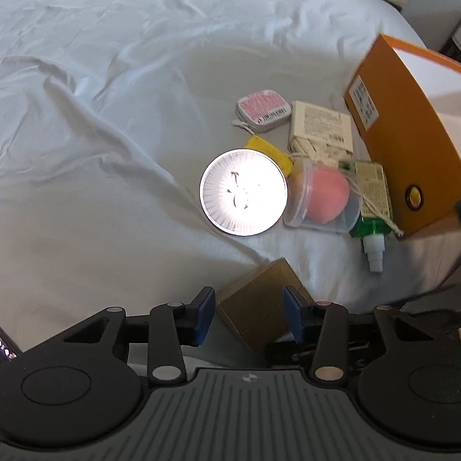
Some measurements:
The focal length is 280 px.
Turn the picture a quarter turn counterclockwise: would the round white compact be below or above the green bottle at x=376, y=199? below
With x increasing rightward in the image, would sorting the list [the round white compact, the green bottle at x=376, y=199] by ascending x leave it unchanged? yes
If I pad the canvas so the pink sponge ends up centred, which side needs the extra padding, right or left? right
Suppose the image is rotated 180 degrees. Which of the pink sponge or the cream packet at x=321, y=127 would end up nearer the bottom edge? the cream packet
